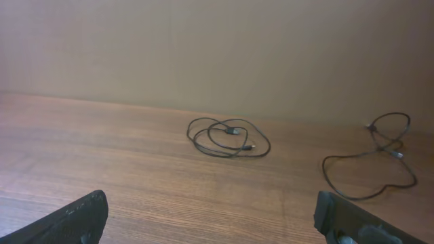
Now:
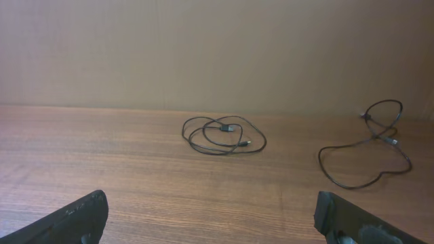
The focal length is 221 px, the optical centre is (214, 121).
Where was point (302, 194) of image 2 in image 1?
[305, 201]
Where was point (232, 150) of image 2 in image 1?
[237, 153]
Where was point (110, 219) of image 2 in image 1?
[112, 215]
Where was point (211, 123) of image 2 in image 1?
[217, 125]
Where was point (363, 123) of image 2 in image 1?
[368, 135]
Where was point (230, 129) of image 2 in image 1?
[235, 132]
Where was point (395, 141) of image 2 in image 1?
[400, 154]
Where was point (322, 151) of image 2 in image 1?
[326, 160]
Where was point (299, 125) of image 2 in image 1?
[304, 132]
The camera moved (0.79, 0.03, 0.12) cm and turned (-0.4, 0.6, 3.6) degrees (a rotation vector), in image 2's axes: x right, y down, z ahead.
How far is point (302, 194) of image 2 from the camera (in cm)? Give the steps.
Match in image 1: (305, 201)
Lens distortion: small
Corrected for the turn = (305, 201) rotated by (0.4, -0.6, -3.6) degrees = (307, 193)
Parallax in x = 307 - 302 = 5 px, too small to triangulate
Depth ≈ 34.8 cm
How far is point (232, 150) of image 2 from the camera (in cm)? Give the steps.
Match in image 1: (237, 153)
Lens distortion: small
Corrected for the turn = (237, 153) rotated by (0.4, -0.6, -3.6) degrees = (237, 150)
Parallax in x = 237 - 232 = 5 px, too small to triangulate
Depth ≈ 45.7 cm
